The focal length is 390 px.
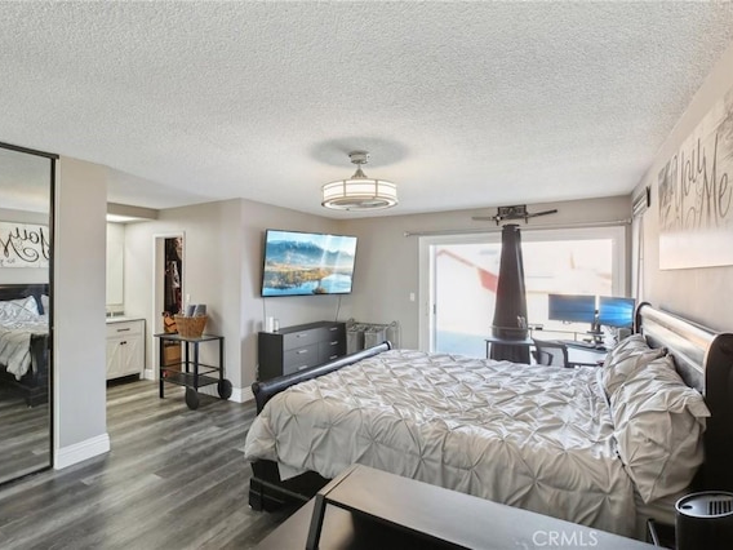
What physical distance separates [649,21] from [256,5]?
1413 mm

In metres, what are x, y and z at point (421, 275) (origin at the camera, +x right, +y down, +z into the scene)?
(0.78, 0.01, 5.66)

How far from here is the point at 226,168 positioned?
3.31 m

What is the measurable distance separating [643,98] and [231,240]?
4028 mm

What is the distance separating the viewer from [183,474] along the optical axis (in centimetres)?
283

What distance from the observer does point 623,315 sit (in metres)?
3.73

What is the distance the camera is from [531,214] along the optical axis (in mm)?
4957

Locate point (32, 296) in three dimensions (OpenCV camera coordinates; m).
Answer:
(-2.49, 0.16, 2.81)

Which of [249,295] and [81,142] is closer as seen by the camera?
[81,142]

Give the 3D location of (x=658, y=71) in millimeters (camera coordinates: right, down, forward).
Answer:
(1318, -919, 1806)

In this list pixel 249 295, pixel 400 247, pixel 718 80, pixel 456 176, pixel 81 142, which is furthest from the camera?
pixel 400 247

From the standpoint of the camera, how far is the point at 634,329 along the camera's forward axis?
322cm

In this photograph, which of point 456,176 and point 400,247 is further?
point 400,247

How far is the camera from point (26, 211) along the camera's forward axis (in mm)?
2820

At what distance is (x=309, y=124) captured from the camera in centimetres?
234

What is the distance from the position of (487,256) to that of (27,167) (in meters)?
4.94

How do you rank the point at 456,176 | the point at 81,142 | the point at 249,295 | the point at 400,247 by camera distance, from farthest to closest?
the point at 400,247 > the point at 249,295 > the point at 456,176 > the point at 81,142

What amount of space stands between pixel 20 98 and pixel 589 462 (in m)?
3.27

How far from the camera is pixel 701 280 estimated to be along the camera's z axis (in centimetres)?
192

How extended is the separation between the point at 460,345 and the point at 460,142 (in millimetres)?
3530

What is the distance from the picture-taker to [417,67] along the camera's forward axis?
1.74 meters

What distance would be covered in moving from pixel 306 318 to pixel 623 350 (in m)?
4.01
